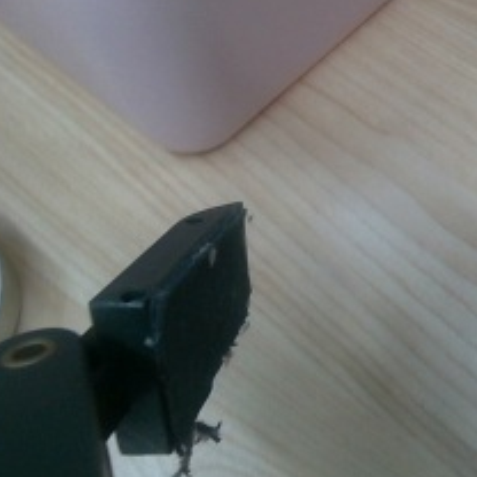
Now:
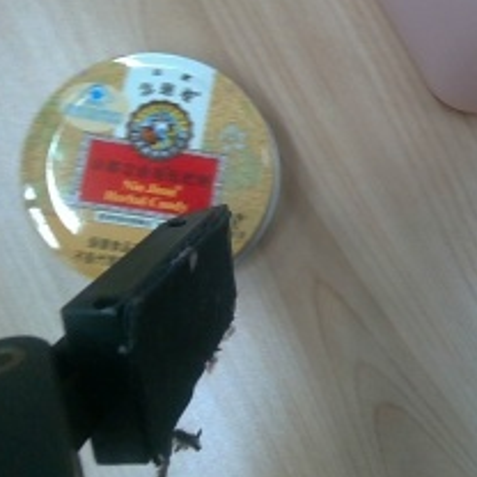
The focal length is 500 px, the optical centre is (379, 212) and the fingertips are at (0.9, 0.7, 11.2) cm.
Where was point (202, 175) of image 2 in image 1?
out of view
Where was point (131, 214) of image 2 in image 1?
out of view
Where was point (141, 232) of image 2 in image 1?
out of view
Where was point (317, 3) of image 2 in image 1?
[32, 114]
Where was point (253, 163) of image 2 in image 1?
out of view
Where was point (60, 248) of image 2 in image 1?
out of view
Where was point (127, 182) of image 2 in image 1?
out of view
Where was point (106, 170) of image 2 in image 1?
out of view
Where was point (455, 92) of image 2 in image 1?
[182, 137]
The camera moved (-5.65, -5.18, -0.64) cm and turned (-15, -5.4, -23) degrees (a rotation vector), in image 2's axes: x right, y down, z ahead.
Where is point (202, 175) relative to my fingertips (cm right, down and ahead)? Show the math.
In image 1: out of view, so can't triangulate
Depth ≈ 14.4 cm
Right of the camera = (x − centre x) × depth ÷ focal length = (202 − 379) × 14.4 ÷ 500 = -5.1 cm
Down from the camera = (y − centre y) × depth ÷ focal length = (175 − 212) × 14.4 ÷ 500 = -1.1 cm
Offset = (right, down, depth) − fingertips = (-5.1, -1.1, 14.4) − (0.9, 0.7, 11.2) = (-6.0, -1.8, 3.2) cm
Is that point where the fingertips would close? no
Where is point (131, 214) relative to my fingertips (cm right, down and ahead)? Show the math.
In image 1: out of view, so can't triangulate
Depth ≈ 13.9 cm
Right of the camera = (x − centre x) × depth ÷ focal length = (131 − 379) × 13.9 ÷ 500 = -6.9 cm
Down from the camera = (y − centre y) × depth ÷ focal length = (214 − 212) × 13.9 ÷ 500 = 0.1 cm
Offset = (right, down, depth) − fingertips = (-6.9, 0.1, 13.9) − (0.9, 0.7, 11.2) = (-7.8, -0.6, 2.7) cm
Is that point where the fingertips would close? no
